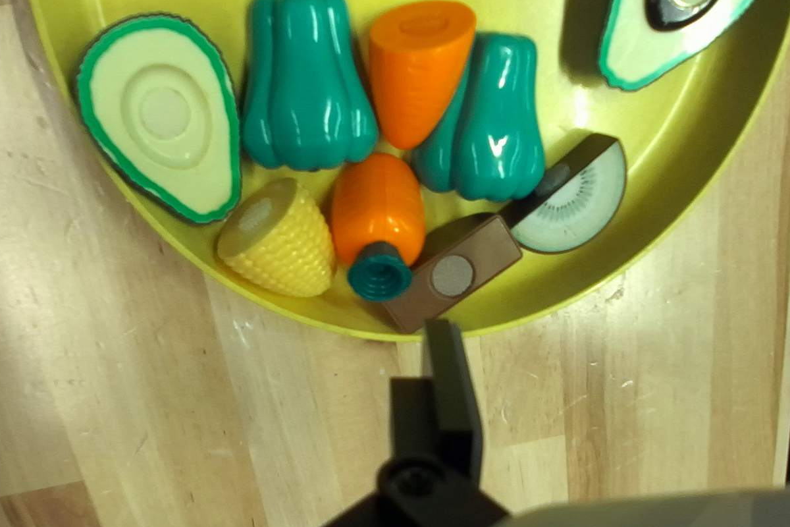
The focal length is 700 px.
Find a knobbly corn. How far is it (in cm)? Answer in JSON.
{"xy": [278, 236], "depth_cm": 23.0}
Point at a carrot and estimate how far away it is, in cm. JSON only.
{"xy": [415, 67], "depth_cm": 22.0}
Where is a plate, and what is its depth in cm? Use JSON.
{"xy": [659, 159], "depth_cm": 27.2}
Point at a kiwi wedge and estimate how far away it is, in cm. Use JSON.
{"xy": [574, 205], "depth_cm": 25.6}
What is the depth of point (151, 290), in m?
0.269
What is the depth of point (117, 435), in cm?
29.0
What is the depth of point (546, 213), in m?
0.255
